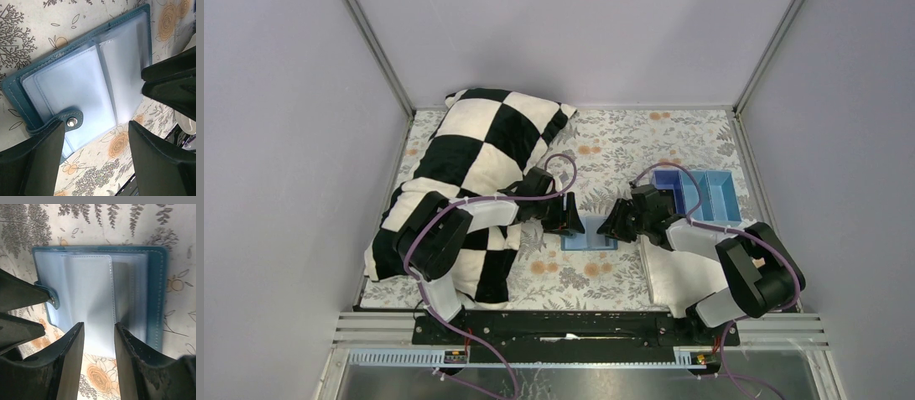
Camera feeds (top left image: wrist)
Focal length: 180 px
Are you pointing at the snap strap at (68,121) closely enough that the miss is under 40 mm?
yes

